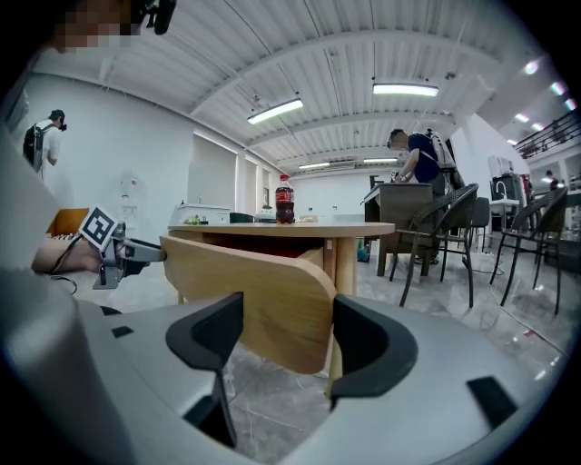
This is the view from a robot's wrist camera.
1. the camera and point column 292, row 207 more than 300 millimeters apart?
yes
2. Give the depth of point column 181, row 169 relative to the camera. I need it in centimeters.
216.9 centimeters
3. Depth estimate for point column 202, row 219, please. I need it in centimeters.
225.6 centimeters
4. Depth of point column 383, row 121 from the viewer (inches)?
88.6 inches
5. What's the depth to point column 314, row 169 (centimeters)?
539.2 centimeters
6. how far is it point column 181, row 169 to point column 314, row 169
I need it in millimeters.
4724 millimeters
